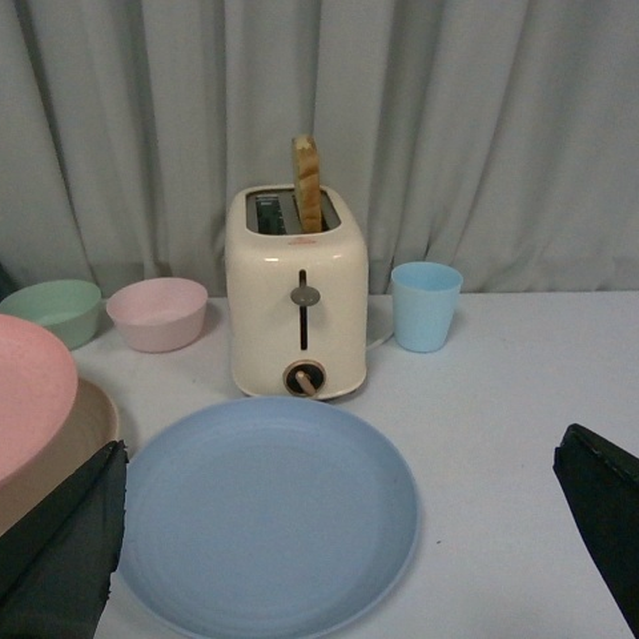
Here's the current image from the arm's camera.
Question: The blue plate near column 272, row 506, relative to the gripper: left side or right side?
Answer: Left.

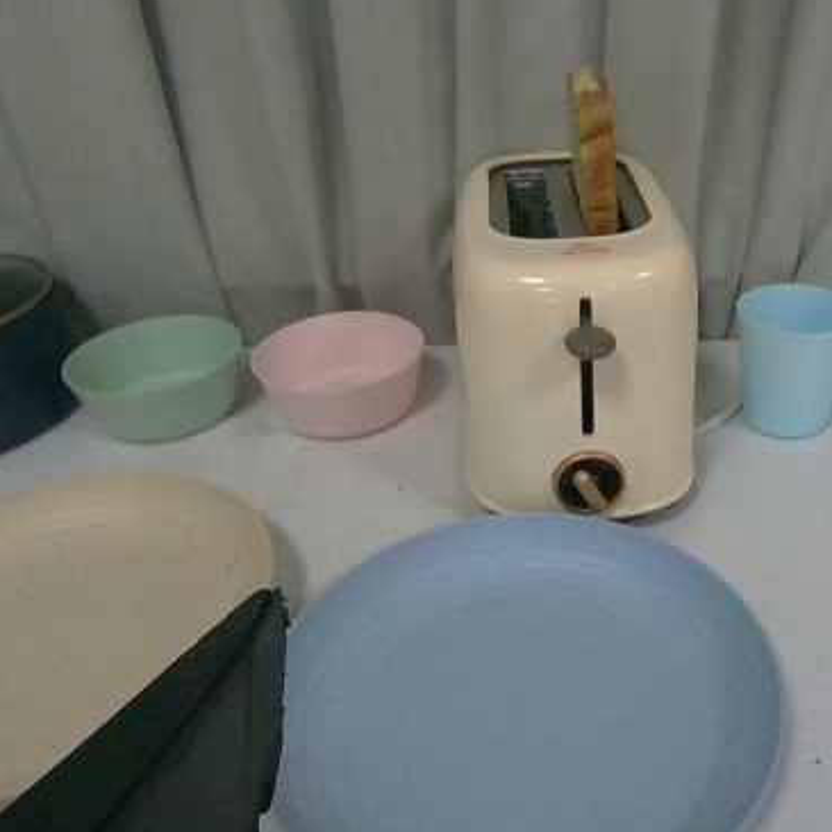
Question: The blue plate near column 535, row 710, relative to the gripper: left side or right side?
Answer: Left.

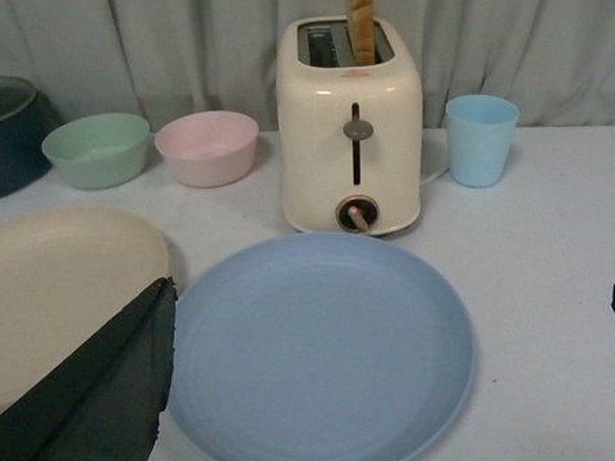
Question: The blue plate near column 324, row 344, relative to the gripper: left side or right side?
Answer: Left.

